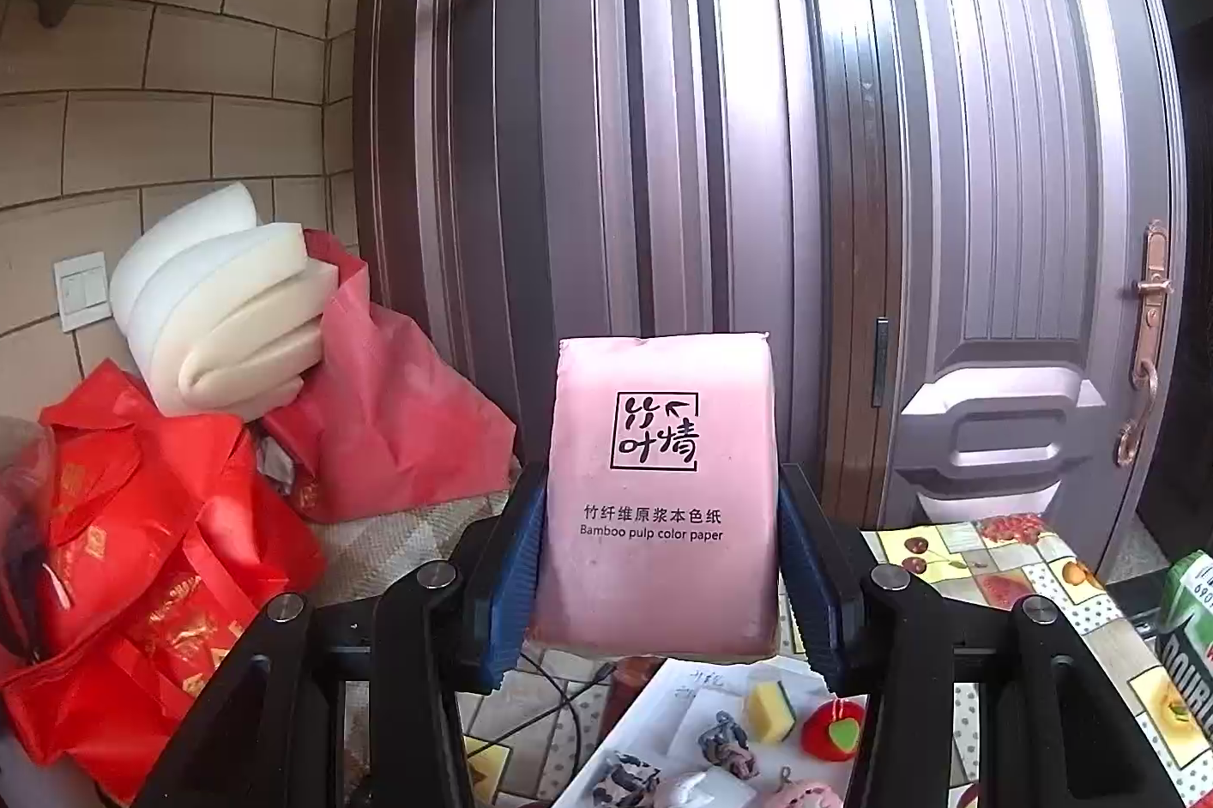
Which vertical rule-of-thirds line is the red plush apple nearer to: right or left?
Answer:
right
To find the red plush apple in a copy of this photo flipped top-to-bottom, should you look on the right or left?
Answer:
right
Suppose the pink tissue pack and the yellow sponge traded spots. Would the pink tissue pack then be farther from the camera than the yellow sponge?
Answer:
yes
